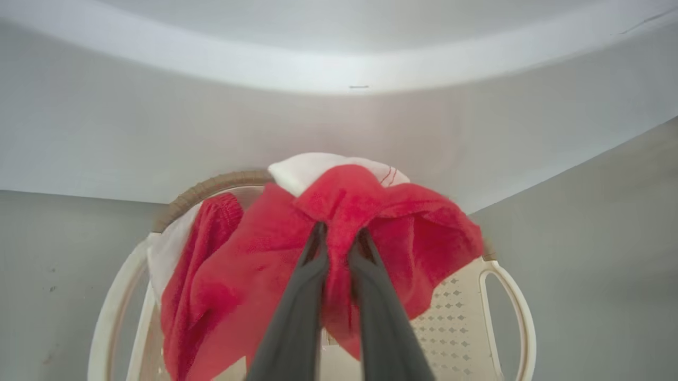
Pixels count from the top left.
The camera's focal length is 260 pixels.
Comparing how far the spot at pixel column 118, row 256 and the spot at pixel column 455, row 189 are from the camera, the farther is the spot at pixel column 455, row 189.
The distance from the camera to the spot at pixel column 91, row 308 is 181mm.
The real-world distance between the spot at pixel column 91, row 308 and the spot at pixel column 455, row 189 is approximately 369mm.
